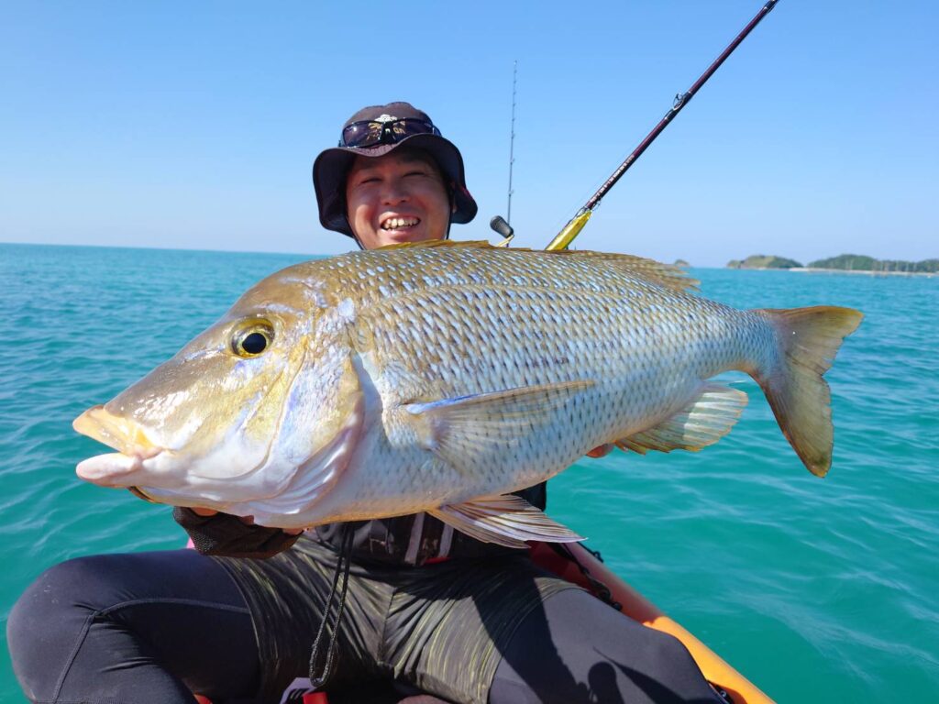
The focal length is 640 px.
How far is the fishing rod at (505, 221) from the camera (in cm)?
103.3
